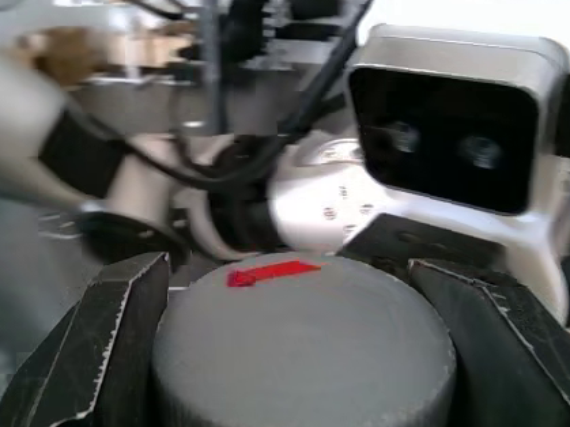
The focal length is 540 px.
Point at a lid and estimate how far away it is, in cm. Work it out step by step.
Pixel: (304, 365)
Edge pixels: (152, 359), (451, 394)
Apparent size = √((451 − 152)² + (394 − 359)²) = 301 px
Actual size ≈ 4.2 cm
Depth = focal length × actual size / apparent size = 540 × 4.2 / 301 = 7.5 cm
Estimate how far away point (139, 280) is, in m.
0.083
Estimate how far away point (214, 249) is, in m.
0.261
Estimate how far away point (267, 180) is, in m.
0.241
